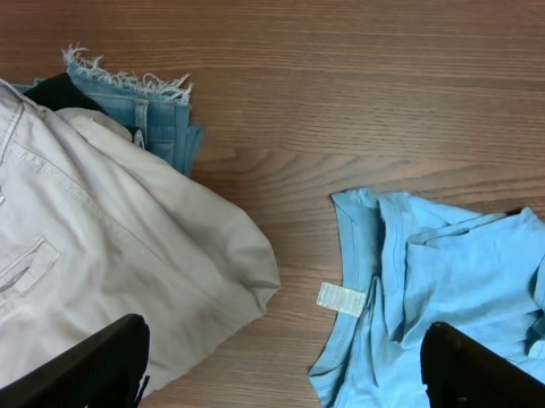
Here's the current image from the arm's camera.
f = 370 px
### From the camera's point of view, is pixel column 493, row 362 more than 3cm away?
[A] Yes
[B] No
[A]

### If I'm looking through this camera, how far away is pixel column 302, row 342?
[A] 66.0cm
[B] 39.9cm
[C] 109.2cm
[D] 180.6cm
[B]

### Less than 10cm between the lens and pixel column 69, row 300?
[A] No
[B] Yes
[A]

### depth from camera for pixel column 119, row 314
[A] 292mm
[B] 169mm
[A]

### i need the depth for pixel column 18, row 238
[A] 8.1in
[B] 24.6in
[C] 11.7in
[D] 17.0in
[C]

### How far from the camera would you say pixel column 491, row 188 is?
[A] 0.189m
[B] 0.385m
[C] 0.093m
[B]

